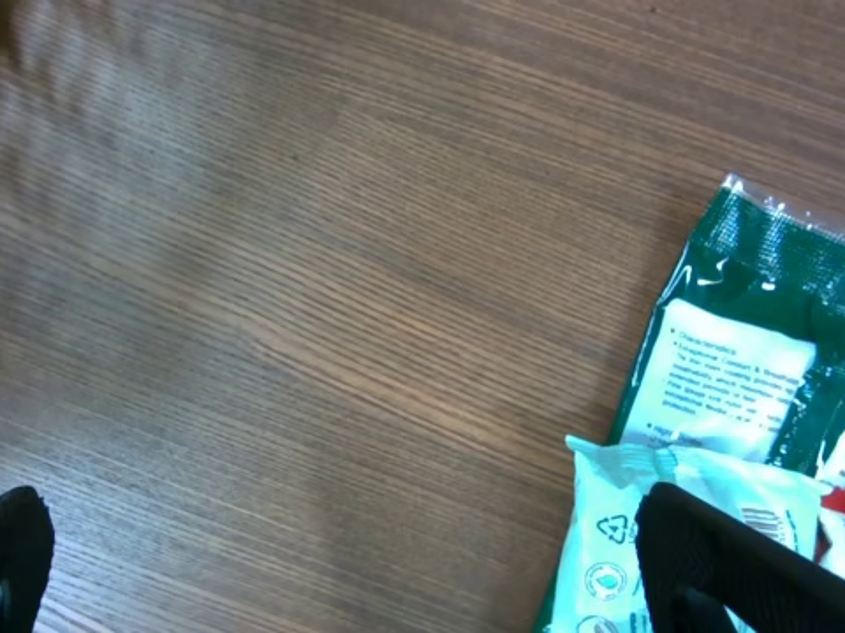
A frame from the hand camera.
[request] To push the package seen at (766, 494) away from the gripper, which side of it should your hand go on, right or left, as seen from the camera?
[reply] left
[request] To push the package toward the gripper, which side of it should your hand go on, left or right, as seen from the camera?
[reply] right
